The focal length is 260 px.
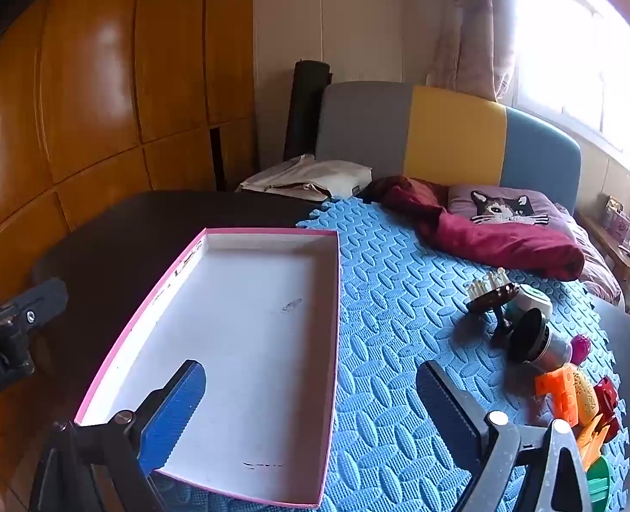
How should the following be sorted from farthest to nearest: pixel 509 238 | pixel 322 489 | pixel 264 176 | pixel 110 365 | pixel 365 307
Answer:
pixel 264 176
pixel 509 238
pixel 365 307
pixel 110 365
pixel 322 489

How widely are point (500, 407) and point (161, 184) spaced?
1186 millimetres

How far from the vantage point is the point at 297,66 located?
1.028m

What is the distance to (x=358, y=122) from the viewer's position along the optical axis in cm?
94.8

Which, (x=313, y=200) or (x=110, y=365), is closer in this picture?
(x=110, y=365)

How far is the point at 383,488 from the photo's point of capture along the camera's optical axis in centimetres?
11.6

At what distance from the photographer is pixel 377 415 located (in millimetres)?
165

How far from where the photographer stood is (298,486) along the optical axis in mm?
118

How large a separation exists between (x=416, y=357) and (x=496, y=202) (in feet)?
2.308

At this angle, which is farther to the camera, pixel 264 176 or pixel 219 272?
pixel 264 176

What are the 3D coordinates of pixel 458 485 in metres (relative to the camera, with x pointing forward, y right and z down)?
(0.108, 0.103, 0.155)

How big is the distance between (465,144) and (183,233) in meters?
0.936

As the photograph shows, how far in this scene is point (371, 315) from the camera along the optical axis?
256 millimetres

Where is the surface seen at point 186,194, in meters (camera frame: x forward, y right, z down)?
(0.659, -0.356, -0.180)

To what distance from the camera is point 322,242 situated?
0.338m

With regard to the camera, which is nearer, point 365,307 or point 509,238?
point 365,307

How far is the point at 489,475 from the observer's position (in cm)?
3.6

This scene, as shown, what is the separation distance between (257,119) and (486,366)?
157.5cm

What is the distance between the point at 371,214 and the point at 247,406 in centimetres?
38.5

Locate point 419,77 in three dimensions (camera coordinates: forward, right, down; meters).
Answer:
(0.925, 0.469, -0.826)

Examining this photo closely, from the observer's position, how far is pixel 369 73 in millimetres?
1013

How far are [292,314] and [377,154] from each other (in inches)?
34.48

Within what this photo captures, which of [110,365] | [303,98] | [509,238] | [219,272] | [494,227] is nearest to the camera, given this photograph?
[110,365]
